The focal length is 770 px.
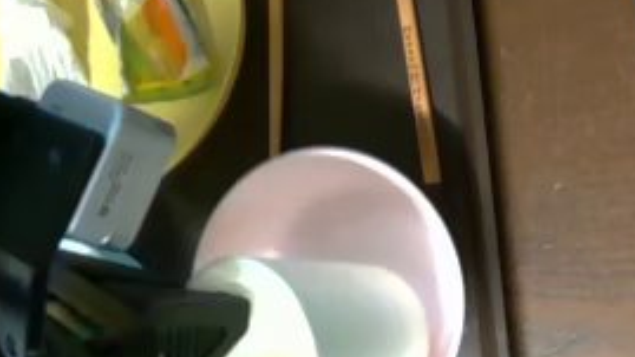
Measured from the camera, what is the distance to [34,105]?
223 mm

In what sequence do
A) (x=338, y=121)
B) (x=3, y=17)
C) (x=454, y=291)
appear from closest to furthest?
(x=454, y=291) < (x=338, y=121) < (x=3, y=17)

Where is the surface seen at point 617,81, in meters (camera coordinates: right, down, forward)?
(0.125, -0.040, 0.313)

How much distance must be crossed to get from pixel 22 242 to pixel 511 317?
0.661 ft

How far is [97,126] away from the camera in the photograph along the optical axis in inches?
8.49

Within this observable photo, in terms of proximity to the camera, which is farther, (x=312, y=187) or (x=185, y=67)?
(x=185, y=67)

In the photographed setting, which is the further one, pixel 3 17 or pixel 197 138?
pixel 3 17

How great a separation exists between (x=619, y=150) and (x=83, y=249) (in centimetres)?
21.3

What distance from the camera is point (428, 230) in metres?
0.30

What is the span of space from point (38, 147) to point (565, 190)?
209 mm

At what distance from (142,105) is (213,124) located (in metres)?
0.04

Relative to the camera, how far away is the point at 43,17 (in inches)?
16.13

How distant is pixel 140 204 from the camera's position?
0.775 feet

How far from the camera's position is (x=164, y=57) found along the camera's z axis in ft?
1.30

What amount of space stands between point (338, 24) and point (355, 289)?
0.464 ft

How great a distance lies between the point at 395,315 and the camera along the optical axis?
0.29 metres

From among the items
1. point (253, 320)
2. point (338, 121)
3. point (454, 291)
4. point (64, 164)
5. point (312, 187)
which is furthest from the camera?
point (338, 121)

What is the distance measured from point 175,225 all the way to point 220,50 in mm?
92

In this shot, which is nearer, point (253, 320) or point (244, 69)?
point (253, 320)

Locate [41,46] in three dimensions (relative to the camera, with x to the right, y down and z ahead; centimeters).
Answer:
(-15.0, -7.2, 41.6)

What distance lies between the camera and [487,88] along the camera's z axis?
33.6 centimetres

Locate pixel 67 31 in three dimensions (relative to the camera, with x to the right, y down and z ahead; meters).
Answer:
(-0.136, -0.080, 0.418)

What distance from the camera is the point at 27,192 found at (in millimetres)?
221
